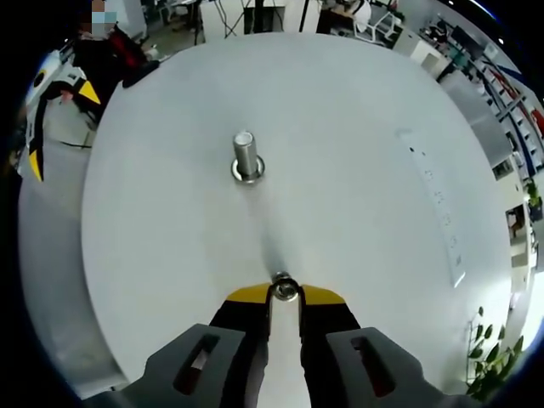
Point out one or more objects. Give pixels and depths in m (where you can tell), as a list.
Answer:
- large upright bolt (247,158): 0.152 m
- small washer (285,288): 0.121 m
- white power strip (435,200)

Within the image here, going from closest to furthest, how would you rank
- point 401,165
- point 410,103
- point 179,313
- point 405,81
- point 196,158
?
point 179,313, point 196,158, point 401,165, point 410,103, point 405,81

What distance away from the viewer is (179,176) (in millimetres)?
193

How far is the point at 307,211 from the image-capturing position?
19.2 cm

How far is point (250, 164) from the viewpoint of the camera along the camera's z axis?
162 millimetres

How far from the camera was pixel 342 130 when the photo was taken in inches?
9.01

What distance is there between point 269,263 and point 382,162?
203mm

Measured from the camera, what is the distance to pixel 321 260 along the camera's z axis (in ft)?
0.584

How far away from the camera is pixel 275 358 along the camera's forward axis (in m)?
0.144

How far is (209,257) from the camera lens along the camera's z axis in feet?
0.560

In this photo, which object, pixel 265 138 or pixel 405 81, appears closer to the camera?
pixel 265 138

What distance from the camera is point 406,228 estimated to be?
195 millimetres

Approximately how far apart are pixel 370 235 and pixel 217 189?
0.182 m

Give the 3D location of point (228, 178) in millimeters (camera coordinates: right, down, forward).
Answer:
(-56, -32, 196)

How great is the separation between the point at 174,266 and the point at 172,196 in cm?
8.0

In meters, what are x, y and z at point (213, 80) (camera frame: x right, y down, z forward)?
(-0.114, -0.226, 0.247)

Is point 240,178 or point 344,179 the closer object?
point 240,178

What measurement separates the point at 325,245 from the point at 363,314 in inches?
3.79
